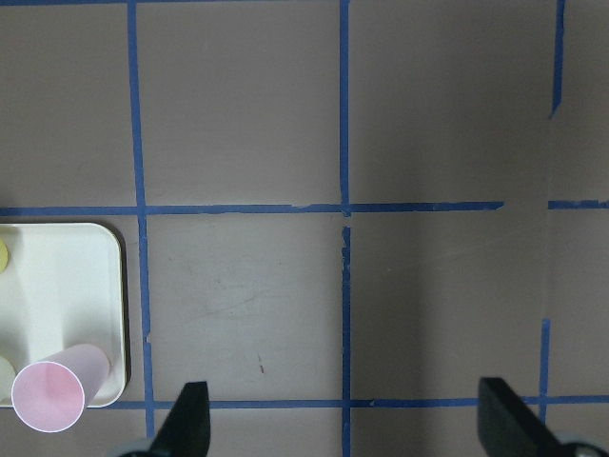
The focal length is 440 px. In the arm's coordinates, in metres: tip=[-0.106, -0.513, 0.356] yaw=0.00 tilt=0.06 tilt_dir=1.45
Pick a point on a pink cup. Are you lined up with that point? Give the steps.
Pink cup: at (53, 389)
Spot straight below the gripper: (318, 262)
Error right in the picture ≈ -0.290 m
Error up in the picture ≈ -0.124 m
Picture right, in the arm's axes = (cos(yaw), sin(yaw)) = (cos(0.00), sin(0.00)) = (1.000, 0.000)
Picture up, in the arm's axes = (-sin(yaw), cos(yaw)) = (0.000, 1.000)
Move = error right · picture right + error up · picture up = -0.290 · (1.000, 0.000) + (-0.124) · (0.000, 1.000) = (-0.290, -0.124) m
Target = tip + move = (-0.106, -0.513) + (-0.290, -0.124) = (-0.396, -0.637) m
Distance to move = √((-0.290)² + (-0.124)²) = 0.315 m
Lined up (within 0.02 m)? 0.315 ≥ 0.02, so no
